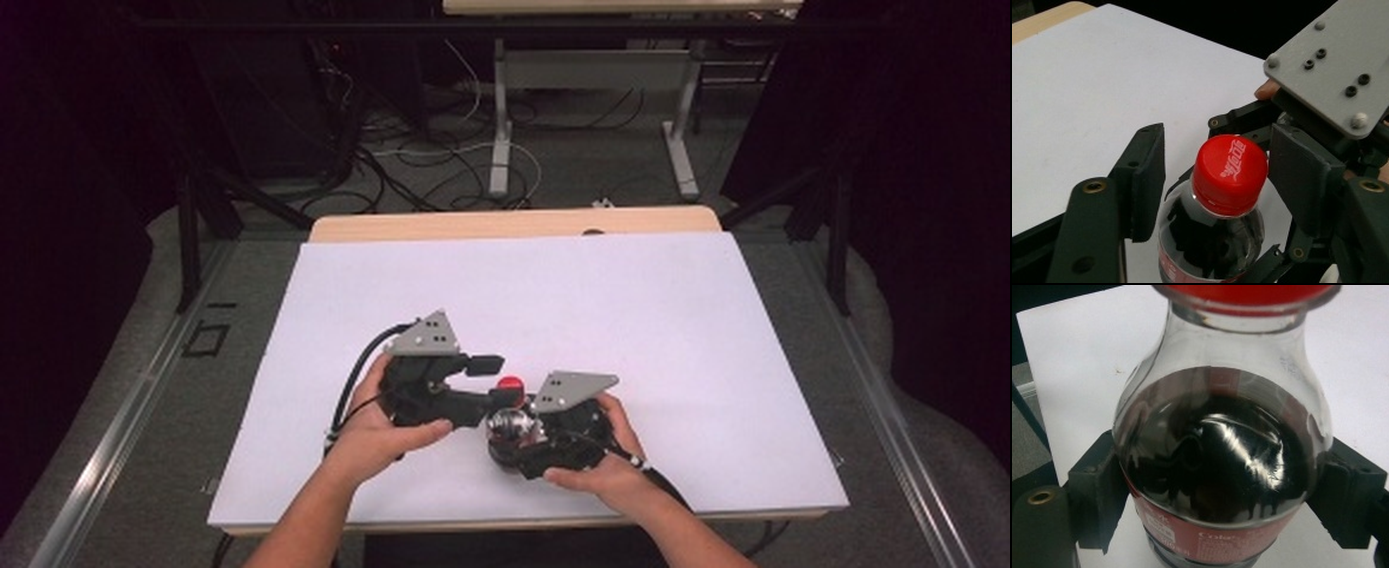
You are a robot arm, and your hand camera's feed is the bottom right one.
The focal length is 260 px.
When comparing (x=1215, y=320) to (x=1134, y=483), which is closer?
(x=1215, y=320)

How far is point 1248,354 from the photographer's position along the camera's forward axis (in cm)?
6.4

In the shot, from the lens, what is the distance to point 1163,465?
72 mm

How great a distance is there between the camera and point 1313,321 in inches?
12.95

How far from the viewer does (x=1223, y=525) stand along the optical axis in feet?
0.237

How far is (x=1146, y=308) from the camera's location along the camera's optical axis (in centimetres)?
35.2

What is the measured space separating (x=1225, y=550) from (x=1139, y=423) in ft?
0.158

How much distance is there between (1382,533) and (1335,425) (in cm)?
17.2

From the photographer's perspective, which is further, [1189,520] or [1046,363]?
[1046,363]

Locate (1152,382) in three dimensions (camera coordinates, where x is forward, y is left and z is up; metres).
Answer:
(0.074, 0.014, 0.012)

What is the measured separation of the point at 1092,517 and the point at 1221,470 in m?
0.039

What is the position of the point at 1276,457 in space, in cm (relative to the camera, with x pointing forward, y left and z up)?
(7.2, -2.0, -0.9)

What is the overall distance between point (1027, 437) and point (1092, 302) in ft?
2.476

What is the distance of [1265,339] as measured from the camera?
0.199 ft

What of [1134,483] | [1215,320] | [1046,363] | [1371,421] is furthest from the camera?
[1046,363]

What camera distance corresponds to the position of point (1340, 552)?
0.543 ft

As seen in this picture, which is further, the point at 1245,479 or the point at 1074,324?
the point at 1074,324

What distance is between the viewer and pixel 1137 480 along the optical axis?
0.075 metres

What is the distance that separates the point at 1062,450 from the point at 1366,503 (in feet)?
0.692

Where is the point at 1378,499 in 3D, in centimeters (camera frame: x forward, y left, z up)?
(7.9, -5.2, -2.2)

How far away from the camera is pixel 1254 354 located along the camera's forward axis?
6.4cm

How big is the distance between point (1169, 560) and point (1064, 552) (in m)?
0.068

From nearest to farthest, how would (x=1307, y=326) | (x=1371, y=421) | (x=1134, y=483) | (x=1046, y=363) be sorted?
1. (x=1134, y=483)
2. (x=1371, y=421)
3. (x=1046, y=363)
4. (x=1307, y=326)
